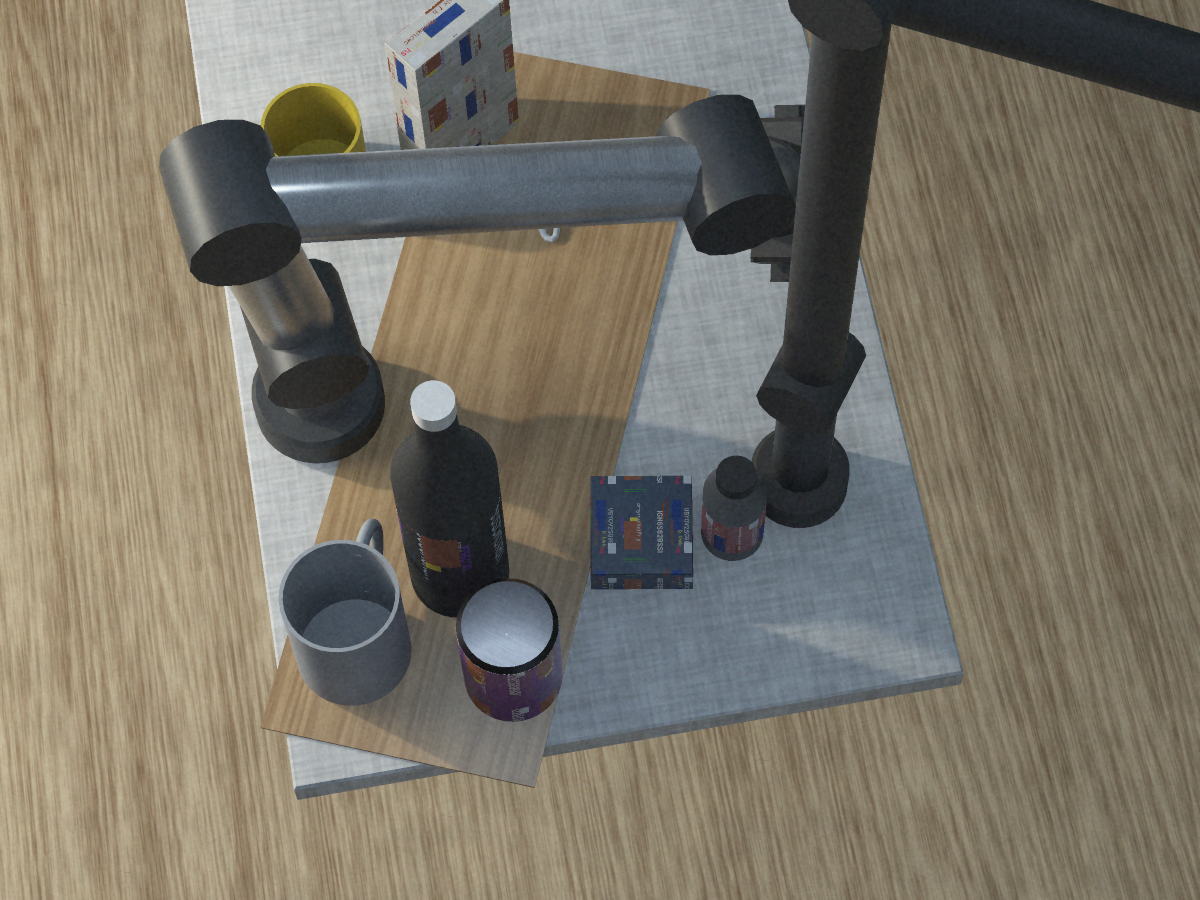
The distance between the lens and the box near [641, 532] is 214cm.
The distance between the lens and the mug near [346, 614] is 214cm.
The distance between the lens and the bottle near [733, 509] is 209cm.
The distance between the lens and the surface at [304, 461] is 220cm.
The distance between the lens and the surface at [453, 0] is 216cm.
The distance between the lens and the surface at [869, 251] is 321cm.
